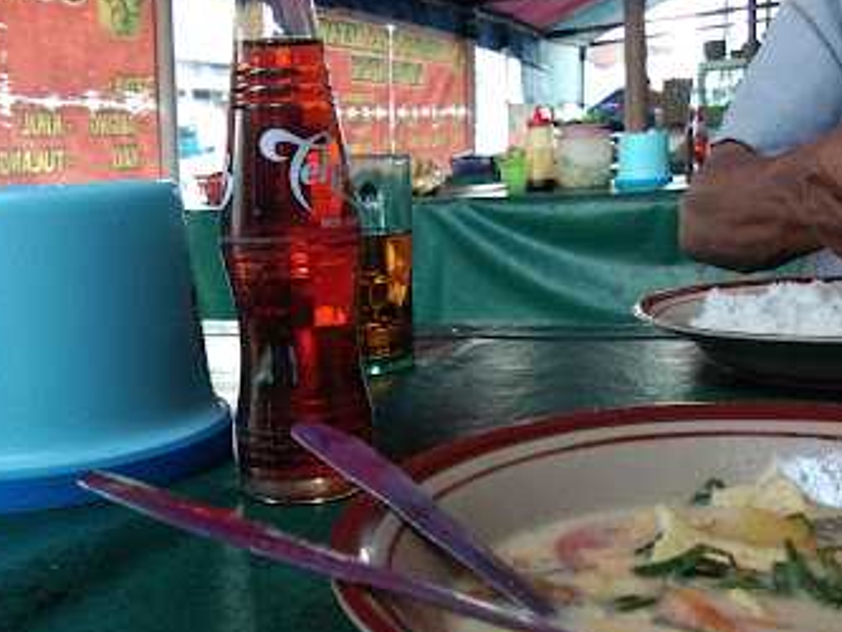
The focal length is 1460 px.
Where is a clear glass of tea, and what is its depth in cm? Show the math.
Pixel: (385, 259)
Endpoints: (383, 155), (388, 372)
Apparent size = √((388 - 383)² + (372 - 155)²) = 217 px
Actual size ≈ 11.4 cm
Depth = focal length · actual size / apparent size = 1460 · 11.4 / 217 = 76.7 cm
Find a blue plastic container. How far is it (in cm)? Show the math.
Pixel: (46, 345)
Endpoints: (41, 185), (51, 504)
Apparent size = √((51 - 41)² + (504 - 185)²) = 319 px
Actual size ≈ 12.2 cm
Depth = focal length · actual size / apparent size = 1460 · 12.2 / 319 = 55.8 cm
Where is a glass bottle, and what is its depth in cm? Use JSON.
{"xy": [289, 218], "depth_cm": 55.9}
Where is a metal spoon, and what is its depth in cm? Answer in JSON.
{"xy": [347, 567], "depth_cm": 38.2}
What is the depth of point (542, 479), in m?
0.481
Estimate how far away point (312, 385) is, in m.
0.565
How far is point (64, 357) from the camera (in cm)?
55.8
